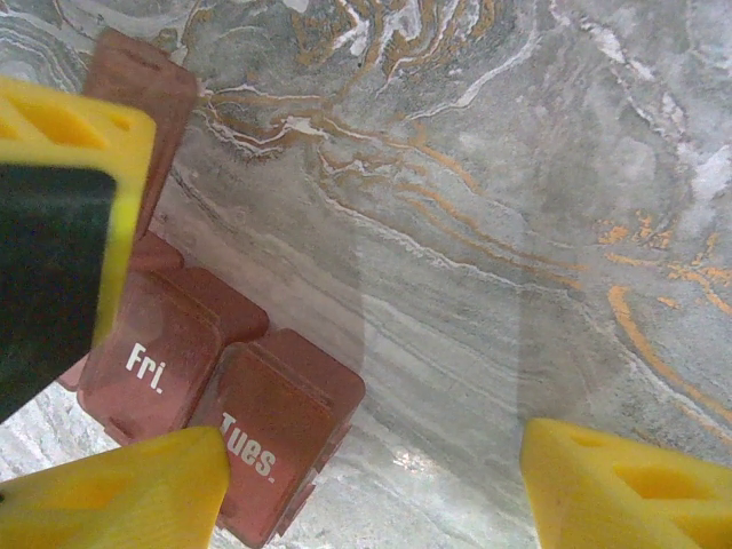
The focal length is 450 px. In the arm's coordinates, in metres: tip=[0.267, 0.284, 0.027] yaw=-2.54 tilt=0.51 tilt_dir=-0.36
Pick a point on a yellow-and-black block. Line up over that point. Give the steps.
Yellow-and-black block: at (57, 195)
Spot straight below the gripper: (388, 422)
Error right in the picture ≈ -0.022 m
Error up in the picture ≈ 0.046 m
Picture right, in the arm's axes = (cos(yaw), sin(yaw)) = (cos(-2.54), sin(-2.54)) = (-0.824, -0.566)
Picture up, in the arm's axes = (-sin(yaw), cos(yaw)) = (0.566, -0.824)
Move = error right × picture right + error up × picture up = -0.022 × (-0.824, -0.566) + 0.046 × (0.566, -0.824) = (0.044, -0.025) m
Goal = tip + move = (0.267, 0.284) + (0.044, -0.025) = (0.311, 0.259) m
Distance to move = √(0.044² + (-0.025)²) = 0.051 m
Lined up already (within 0.02 m)? 0.051 ≥ 0.02, so no
